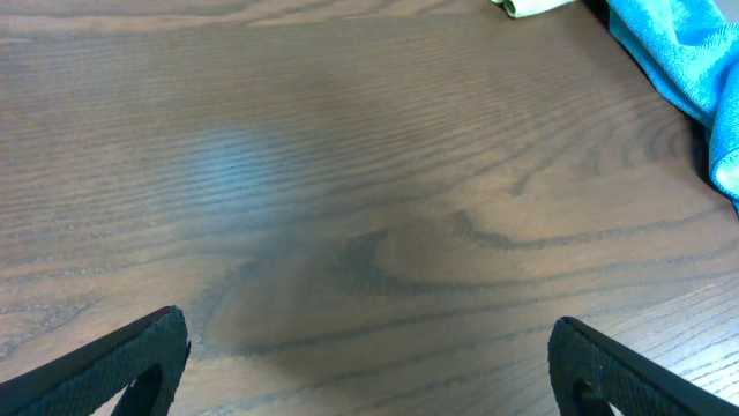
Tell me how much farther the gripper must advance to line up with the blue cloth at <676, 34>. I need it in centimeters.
29.1 cm more.
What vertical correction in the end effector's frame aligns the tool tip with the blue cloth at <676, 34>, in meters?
Shift 0.074 m up.
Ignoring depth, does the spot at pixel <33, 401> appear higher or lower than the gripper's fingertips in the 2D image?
The spot at pixel <33, 401> is lower in the 2D image.
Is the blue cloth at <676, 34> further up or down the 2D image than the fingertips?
In the 2D image, the blue cloth at <676, 34> appears further up.
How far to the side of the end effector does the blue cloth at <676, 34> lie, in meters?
It comes to 0.271 m to the right.
